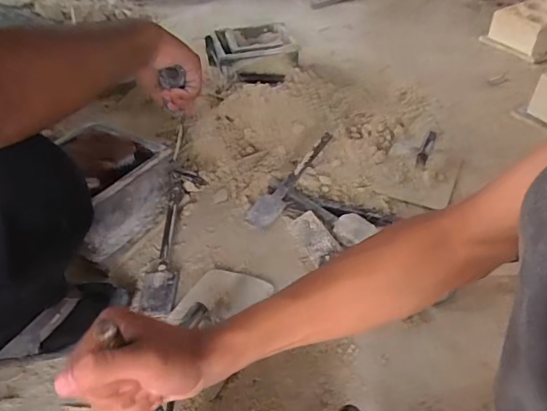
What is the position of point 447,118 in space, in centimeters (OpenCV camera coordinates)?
(49.2, -24.3, 125.7)

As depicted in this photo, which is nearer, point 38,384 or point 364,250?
point 364,250

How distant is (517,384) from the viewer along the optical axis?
29.4 centimetres

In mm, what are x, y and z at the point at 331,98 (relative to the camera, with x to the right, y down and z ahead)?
(165, -298, 1269)

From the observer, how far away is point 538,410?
0.291 metres

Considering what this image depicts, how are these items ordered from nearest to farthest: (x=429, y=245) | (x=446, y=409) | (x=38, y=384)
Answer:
(x=429, y=245) → (x=446, y=409) → (x=38, y=384)

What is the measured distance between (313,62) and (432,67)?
1.508ft

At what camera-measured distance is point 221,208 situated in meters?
0.956

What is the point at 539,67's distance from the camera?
5.074ft

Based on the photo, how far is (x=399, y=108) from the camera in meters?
1.284

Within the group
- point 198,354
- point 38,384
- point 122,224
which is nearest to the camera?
point 198,354

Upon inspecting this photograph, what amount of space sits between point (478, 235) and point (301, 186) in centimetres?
65.1

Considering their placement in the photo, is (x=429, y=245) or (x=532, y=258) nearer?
(x=532, y=258)

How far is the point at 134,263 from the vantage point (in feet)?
2.758

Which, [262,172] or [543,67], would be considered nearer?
[262,172]

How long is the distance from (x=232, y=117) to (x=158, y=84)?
0.560 meters

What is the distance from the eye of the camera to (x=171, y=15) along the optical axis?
1.912 metres

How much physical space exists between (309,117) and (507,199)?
2.805 ft

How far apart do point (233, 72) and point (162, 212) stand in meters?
0.525

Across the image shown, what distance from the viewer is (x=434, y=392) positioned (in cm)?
61.3

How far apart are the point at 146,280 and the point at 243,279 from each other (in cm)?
16.8

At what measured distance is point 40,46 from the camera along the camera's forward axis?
1.303ft

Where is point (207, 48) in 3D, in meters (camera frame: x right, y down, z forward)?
(-0.199, -0.478, 1.415)
